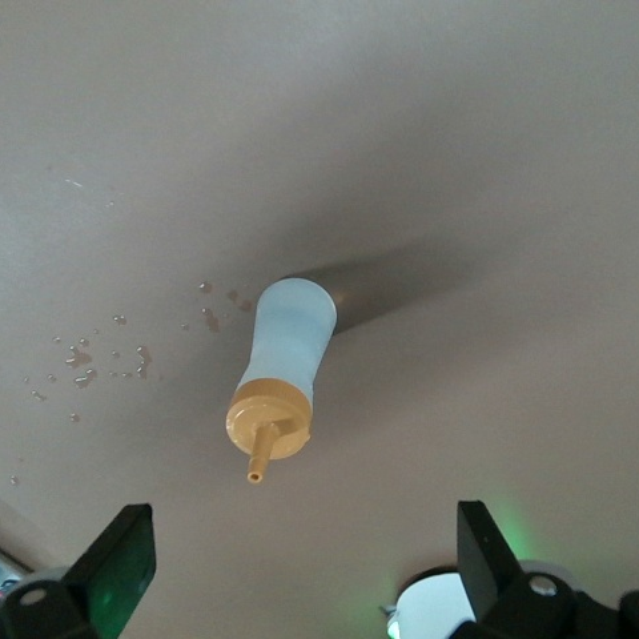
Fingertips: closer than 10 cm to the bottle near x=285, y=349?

No

